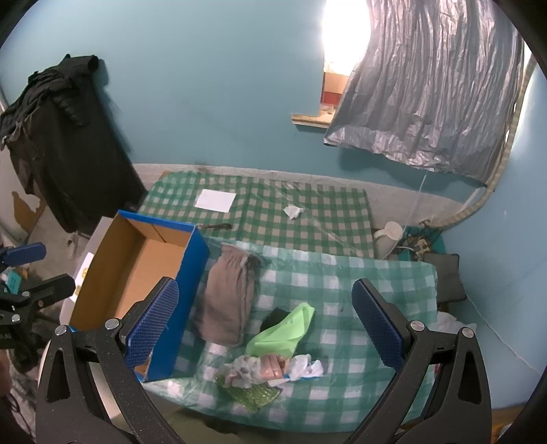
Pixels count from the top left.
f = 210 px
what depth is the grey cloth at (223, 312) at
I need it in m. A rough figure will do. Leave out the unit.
0.36
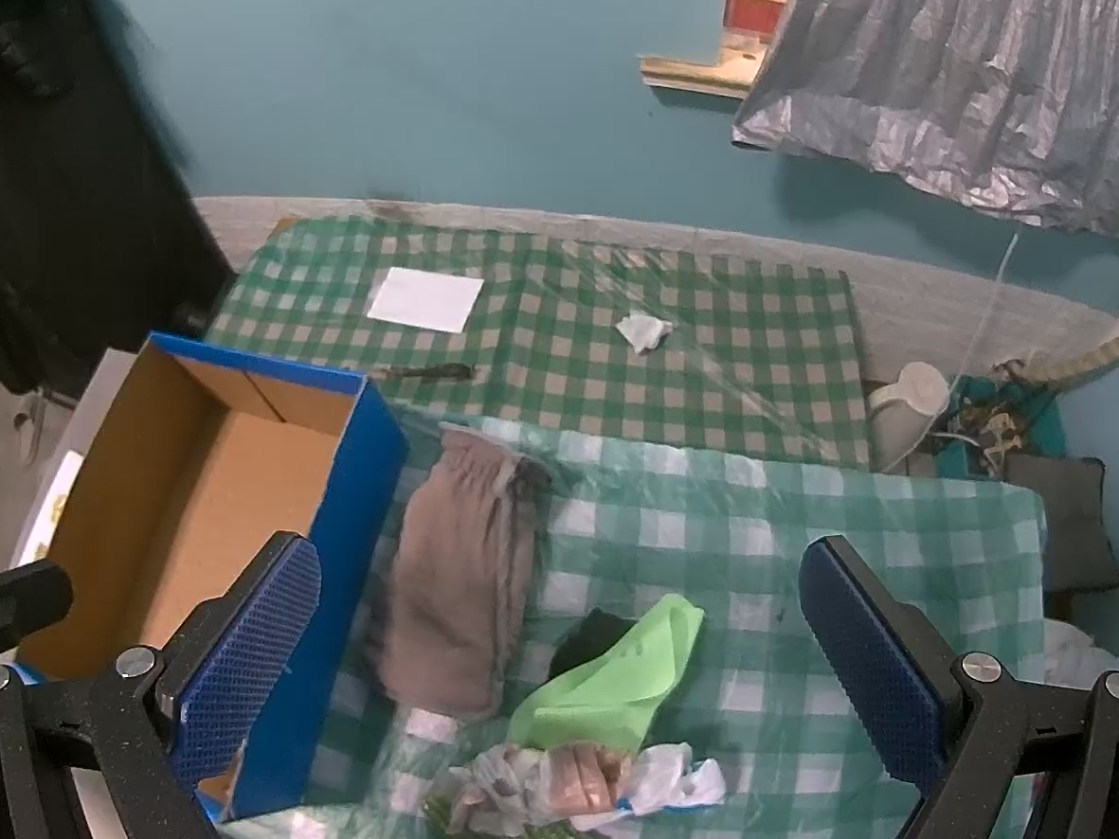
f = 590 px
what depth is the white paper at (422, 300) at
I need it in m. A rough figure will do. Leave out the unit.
1.01
